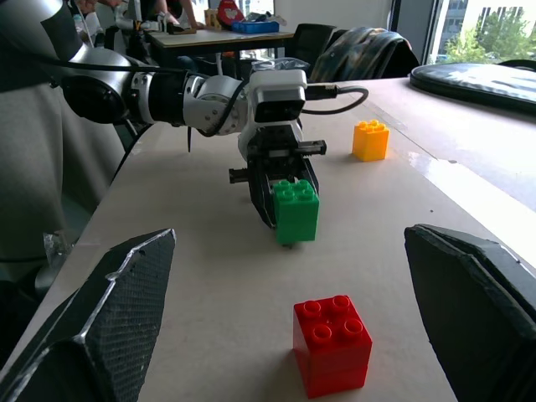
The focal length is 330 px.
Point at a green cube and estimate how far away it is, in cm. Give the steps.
Pixel: (296, 203)
Edge pixels: (295, 183), (299, 241)
Size in the image = sqrt((299 - 295)**2 + (241 - 183)**2) = 58 px
Actual size ~ 4.5 cm
Distance from the camera = focal length * actual size / size in the image = 330 * 4.5 / 58 = 25.6 cm
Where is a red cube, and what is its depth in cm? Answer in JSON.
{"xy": [332, 338], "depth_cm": 15.6}
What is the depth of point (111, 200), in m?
0.35
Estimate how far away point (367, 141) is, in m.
0.38
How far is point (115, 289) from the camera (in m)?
0.07
